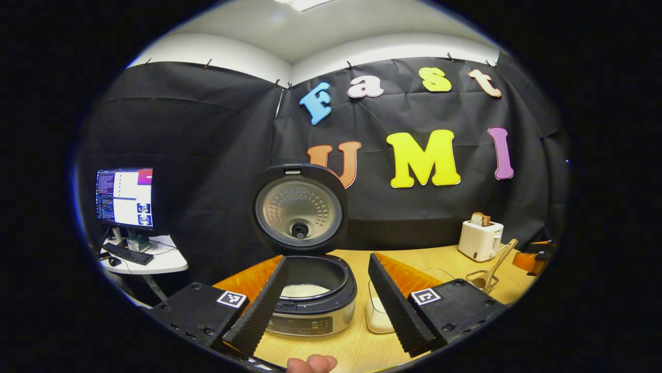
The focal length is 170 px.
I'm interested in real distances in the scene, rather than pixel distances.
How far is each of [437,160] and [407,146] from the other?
15.6 cm

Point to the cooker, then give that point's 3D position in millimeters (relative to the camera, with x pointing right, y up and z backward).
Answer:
[310, 298], at (-28, -183, -192)

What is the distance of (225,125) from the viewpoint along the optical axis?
76.5cm

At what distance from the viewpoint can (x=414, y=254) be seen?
60.7 cm

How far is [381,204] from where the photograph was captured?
71.7 centimetres

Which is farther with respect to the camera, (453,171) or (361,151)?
(361,151)

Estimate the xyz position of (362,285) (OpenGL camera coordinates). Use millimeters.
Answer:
(103, -342, -424)

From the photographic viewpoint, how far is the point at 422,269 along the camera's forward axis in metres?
0.462

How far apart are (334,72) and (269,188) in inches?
41.90

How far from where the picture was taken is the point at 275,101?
3.355 ft

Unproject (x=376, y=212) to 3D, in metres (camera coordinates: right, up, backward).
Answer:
(0.212, -0.127, -0.722)

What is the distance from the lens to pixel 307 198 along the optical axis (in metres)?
0.345

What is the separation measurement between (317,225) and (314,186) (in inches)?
4.36

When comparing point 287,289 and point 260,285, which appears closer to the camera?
point 260,285

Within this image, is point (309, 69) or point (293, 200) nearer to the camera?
point (293, 200)

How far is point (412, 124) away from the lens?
64.6cm

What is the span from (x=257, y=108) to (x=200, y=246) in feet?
3.404

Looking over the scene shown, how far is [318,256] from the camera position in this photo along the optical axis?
1.196 ft
